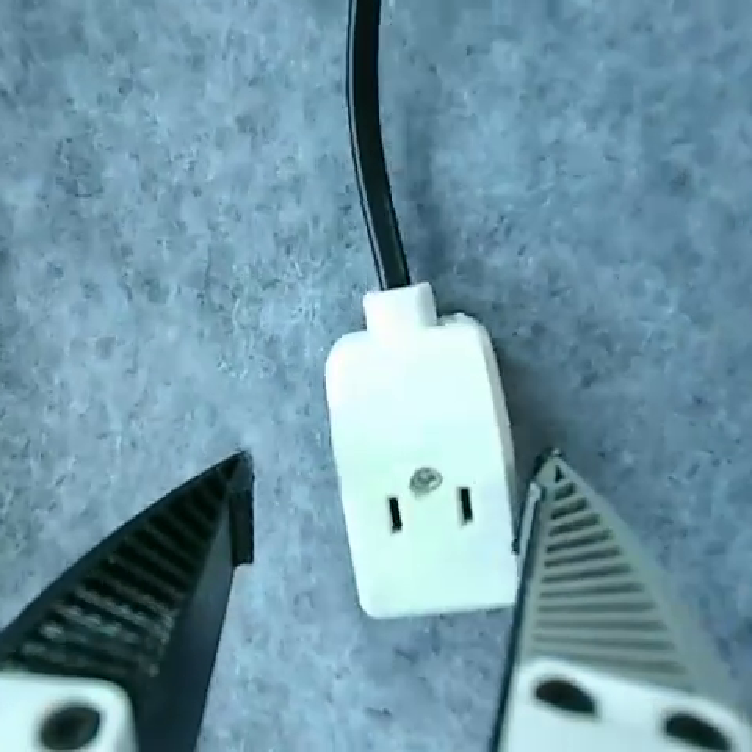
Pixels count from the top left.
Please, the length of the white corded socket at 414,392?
5.7 centimetres.
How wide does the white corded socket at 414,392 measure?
3.0 centimetres.
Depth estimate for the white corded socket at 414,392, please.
11.8 centimetres.
